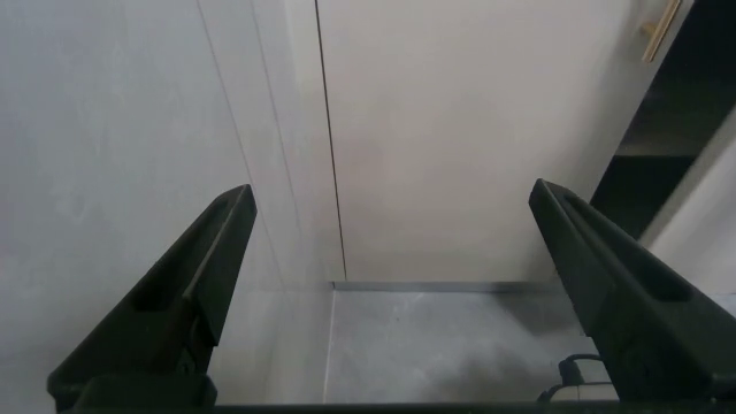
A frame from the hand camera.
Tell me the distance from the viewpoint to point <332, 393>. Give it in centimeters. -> around 70.0 centimetres
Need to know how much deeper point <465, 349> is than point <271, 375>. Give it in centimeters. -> around 33.3 centimetres
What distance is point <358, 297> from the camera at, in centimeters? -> around 82.5 centimetres
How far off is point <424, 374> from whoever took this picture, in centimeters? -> around 72.6 centimetres
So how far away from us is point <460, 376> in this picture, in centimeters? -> around 72.4 centimetres
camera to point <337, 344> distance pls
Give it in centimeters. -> around 75.8 centimetres
